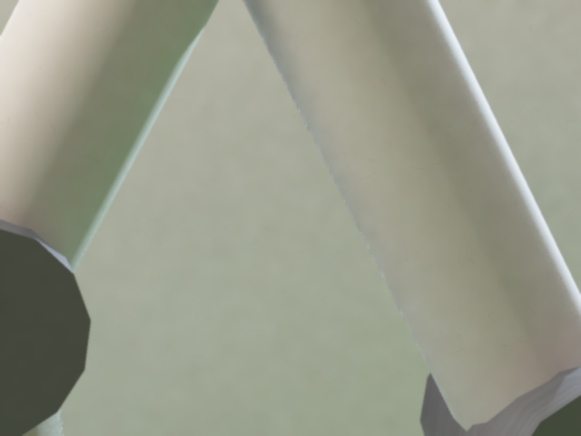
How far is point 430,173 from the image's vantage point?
22.54 inches

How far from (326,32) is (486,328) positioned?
4.37 inches

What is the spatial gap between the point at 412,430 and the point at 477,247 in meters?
0.398

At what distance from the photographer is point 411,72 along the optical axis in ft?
1.866

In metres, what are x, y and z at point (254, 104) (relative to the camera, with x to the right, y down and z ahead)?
(-0.019, -0.061, 0.947)

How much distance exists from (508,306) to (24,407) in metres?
0.162

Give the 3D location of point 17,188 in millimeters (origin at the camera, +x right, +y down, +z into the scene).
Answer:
(-88, -9, 567)

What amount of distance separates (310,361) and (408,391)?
60mm

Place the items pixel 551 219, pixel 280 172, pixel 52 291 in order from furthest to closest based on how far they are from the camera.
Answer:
pixel 280 172
pixel 551 219
pixel 52 291

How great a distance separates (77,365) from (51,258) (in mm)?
38

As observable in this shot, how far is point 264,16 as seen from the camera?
22.72 inches

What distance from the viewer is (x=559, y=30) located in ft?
2.815

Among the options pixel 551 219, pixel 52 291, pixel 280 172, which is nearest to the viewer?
pixel 52 291

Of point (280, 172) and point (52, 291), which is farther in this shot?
point (280, 172)

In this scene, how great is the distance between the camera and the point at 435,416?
2.079 feet

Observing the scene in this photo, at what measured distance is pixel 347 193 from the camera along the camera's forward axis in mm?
590

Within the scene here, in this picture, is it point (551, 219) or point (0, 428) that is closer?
point (0, 428)

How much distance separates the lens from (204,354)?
100.9 cm

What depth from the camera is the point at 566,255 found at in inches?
35.06

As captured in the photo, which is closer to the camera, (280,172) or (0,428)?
(0,428)

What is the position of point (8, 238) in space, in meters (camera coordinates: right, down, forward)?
(-0.089, 0.006, 0.557)

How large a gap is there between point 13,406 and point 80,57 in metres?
0.115

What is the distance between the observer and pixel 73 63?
0.561 meters
